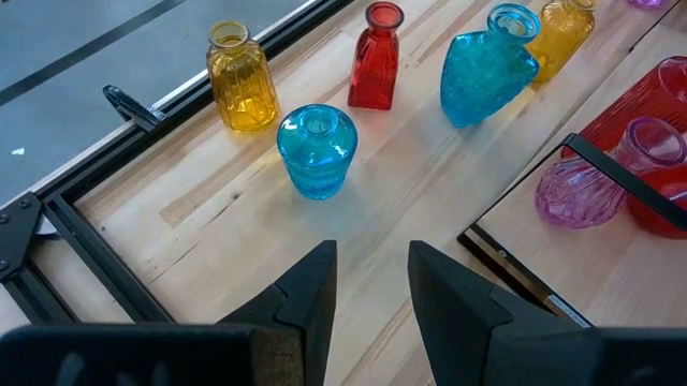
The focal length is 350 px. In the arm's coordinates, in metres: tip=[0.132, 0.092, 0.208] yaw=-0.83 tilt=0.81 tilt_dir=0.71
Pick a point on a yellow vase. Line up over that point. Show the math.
Yellow vase: pixel (244, 92)
Going straight down, the gripper lands at: (348, 329)
Gap right in the image ≈ -0.104 m
Gap up in the image ≈ 0.211 m
Image right, in the arm's axes = (cos(yaw), sin(yaw)) = (cos(-0.83), sin(-0.83)) = (0.675, -0.738)
Image up, in the arm's axes = (-sin(yaw), cos(yaw)) = (0.738, 0.675)
Move = gap right × image right + gap up × image up = -0.104 × (0.675, -0.738) + 0.211 × (0.738, 0.675) = (0.086, 0.219) m
Target = tip + move = (0.132, 0.092) + (0.086, 0.219) = (0.218, 0.311) m
Distance to move = √(0.086² + 0.219²) = 0.235 m
Lined up before moving (within 0.02 m)? 0.235 ≥ 0.02, so no
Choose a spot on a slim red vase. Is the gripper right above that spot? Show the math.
Slim red vase: pixel (376, 60)
Going straight down, the gripper lands at: (348, 329)
Gap right in the image ≈ 0.027 m
Gap up in the image ≈ 0.252 m
Image right, in the arm's axes = (cos(yaw), sin(yaw)) = (cos(-0.83), sin(-0.83)) = (0.675, -0.738)
Image up, in the arm's axes = (-sin(yaw), cos(yaw)) = (0.738, 0.675)
Move = gap right × image right + gap up × image up = 0.027 × (0.675, -0.738) + 0.252 × (0.738, 0.675) = (0.204, 0.150) m
Target = tip + move = (0.132, 0.092) + (0.204, 0.150) = (0.336, 0.242) m
Distance to move = √(0.204² + 0.150²) = 0.253 m
Lined up (within 0.02 m)? 0.253 ≥ 0.02, so no
